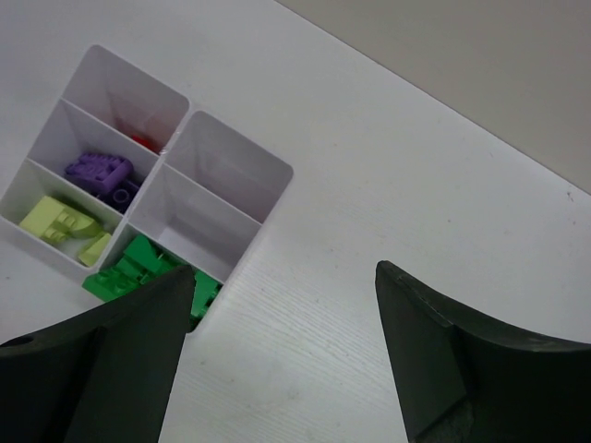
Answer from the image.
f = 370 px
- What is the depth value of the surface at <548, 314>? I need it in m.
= 0.447
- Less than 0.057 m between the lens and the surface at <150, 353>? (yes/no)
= No.
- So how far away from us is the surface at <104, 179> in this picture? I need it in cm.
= 30.7
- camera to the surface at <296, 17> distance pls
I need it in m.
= 0.516
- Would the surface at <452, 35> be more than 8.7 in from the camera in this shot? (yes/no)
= Yes.
